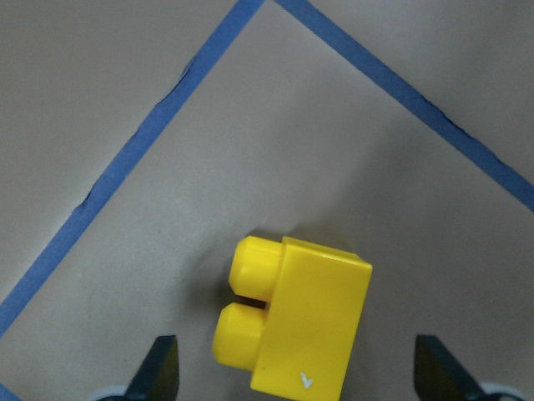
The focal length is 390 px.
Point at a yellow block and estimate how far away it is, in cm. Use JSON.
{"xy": [294, 342], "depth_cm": 16.1}
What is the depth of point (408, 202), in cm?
18.9
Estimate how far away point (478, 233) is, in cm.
19.0
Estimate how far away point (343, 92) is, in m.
0.19
